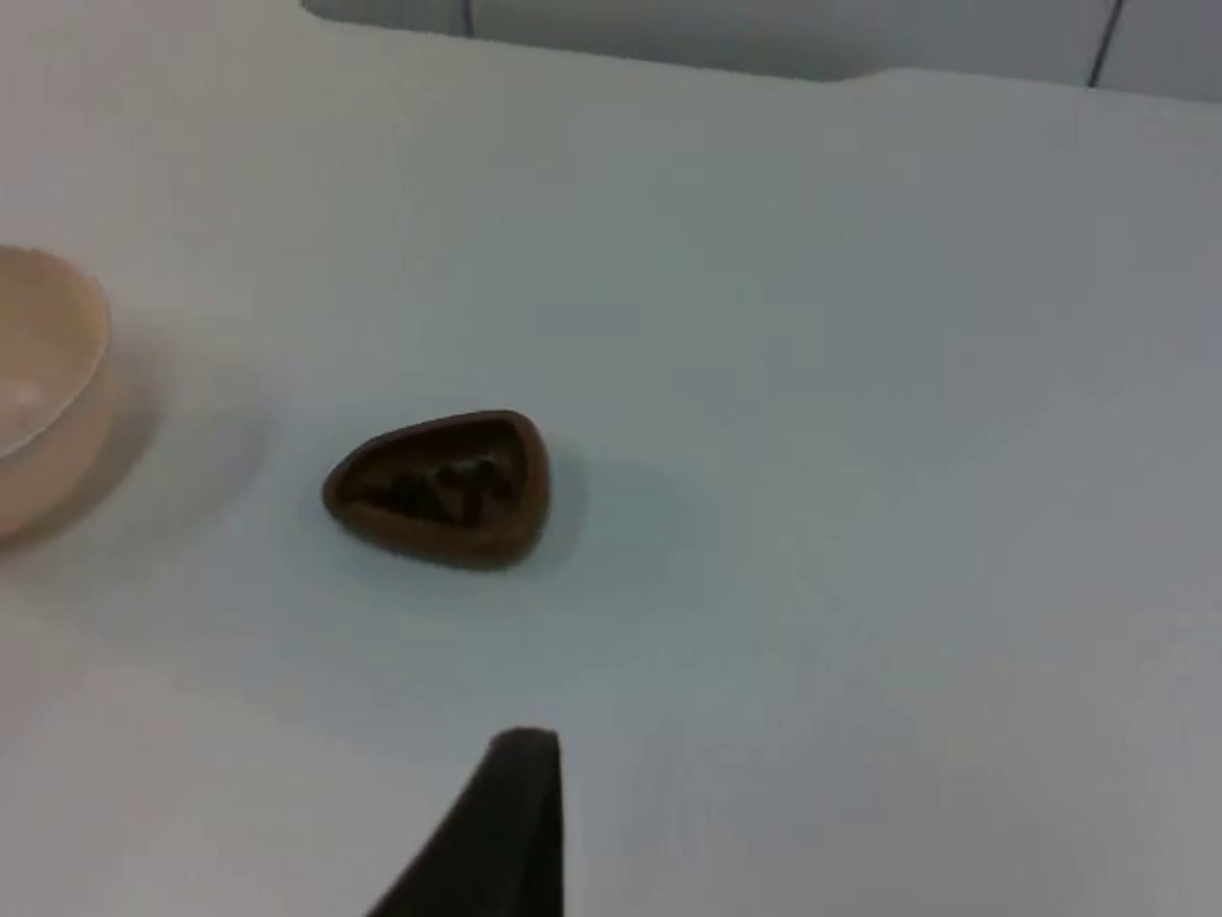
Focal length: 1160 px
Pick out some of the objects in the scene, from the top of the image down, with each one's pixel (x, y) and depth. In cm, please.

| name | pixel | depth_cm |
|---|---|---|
| beige bowl | [56, 415] | 45.2 |
| small brown wooden bowl | [461, 490] | 49.1 |

